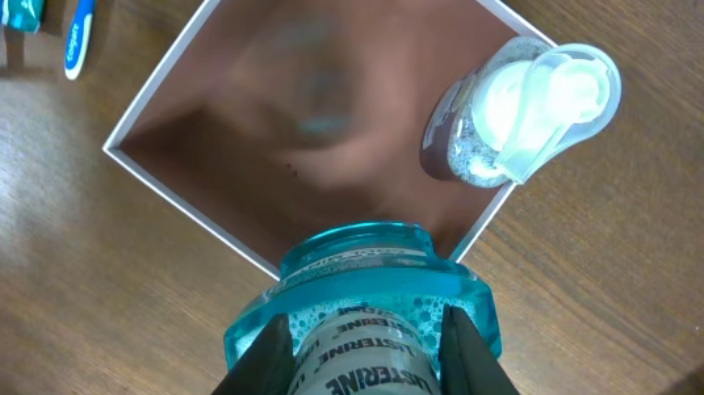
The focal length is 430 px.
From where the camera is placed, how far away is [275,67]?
0.31 m

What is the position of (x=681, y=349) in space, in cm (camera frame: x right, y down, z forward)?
(25.8, 11.9, 33.9)

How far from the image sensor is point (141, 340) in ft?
1.07

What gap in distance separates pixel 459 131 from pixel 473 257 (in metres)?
0.14

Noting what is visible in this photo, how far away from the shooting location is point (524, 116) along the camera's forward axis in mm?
158

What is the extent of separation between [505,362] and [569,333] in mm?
55

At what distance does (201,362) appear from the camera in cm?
33.0

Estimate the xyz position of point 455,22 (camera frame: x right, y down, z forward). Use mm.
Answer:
(65, -110, 264)

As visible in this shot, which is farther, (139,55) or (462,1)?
(139,55)

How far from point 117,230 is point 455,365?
0.31m

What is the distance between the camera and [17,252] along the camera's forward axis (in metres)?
0.32

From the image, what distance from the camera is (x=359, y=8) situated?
30.8 cm

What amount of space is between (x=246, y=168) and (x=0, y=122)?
0.619 ft

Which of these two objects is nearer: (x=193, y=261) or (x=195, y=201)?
(x=195, y=201)

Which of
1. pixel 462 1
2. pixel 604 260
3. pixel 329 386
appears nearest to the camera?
pixel 329 386

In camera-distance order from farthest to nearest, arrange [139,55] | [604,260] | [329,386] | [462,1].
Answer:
[604,260], [139,55], [462,1], [329,386]

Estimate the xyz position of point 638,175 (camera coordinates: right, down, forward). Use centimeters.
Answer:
(22.0, -1.7, 32.7)

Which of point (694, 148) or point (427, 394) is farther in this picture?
point (694, 148)

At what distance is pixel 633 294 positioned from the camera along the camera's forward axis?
335mm

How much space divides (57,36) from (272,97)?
16.8 centimetres

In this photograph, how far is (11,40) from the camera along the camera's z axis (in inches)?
12.08

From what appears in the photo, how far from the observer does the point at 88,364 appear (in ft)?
1.07

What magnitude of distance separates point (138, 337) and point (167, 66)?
0.21 metres
